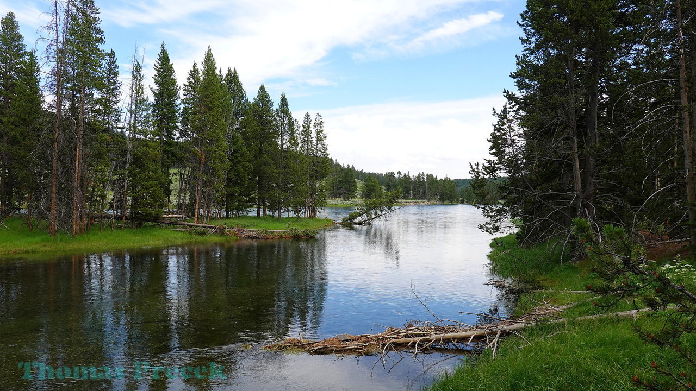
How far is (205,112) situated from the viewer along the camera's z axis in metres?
39.3

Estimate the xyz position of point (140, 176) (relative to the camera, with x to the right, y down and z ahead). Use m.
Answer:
(-19.71, -1.83, 35.22)

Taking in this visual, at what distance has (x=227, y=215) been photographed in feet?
167

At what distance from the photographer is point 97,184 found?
34219 millimetres

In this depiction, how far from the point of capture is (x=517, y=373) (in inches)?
303

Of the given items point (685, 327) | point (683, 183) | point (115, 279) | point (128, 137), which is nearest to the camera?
point (685, 327)

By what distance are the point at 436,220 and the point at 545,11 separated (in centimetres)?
5442

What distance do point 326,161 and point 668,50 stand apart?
52670 mm

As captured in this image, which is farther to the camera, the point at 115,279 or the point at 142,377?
the point at 115,279

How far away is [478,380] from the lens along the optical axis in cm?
792

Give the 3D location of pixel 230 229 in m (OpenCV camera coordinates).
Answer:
(-12.52, 3.67, 39.53)

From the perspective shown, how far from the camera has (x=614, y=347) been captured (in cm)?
770

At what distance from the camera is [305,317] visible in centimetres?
1426

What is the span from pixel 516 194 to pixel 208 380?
17286mm

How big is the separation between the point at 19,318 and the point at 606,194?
24.0m

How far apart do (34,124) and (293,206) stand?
29839mm

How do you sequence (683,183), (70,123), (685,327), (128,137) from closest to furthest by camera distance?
(685,327)
(683,183)
(70,123)
(128,137)

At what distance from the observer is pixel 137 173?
117ft

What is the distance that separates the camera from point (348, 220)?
5941cm

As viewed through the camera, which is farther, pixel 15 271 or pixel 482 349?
pixel 15 271

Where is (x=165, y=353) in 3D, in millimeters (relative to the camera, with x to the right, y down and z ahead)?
(-5208, 4510, 10609)

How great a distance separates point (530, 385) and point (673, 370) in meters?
2.33
